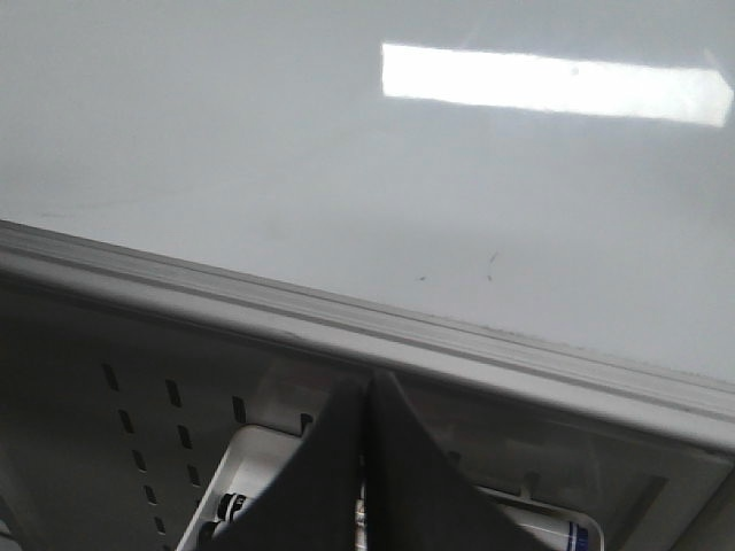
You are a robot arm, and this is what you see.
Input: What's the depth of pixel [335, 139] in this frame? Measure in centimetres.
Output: It's 21.2 centimetres away.
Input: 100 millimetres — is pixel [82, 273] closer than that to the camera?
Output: Nope
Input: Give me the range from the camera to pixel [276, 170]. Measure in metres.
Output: The depth is 0.215 metres.
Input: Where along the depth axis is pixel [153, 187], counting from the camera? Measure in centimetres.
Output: Around 22.1 centimetres.
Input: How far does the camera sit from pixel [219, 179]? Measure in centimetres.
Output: That's 21.8 centimetres.
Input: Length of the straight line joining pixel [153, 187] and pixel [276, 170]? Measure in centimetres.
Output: Estimated: 5.0 centimetres.
